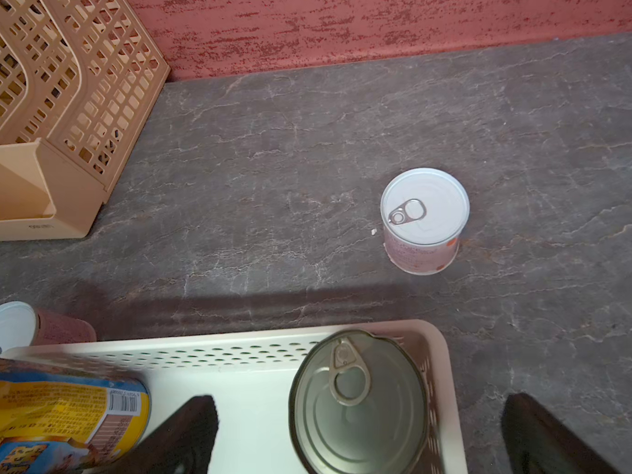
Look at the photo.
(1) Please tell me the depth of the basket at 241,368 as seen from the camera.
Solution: 280 mm
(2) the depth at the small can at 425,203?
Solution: 272 mm
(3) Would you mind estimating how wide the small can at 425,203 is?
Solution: 69 mm
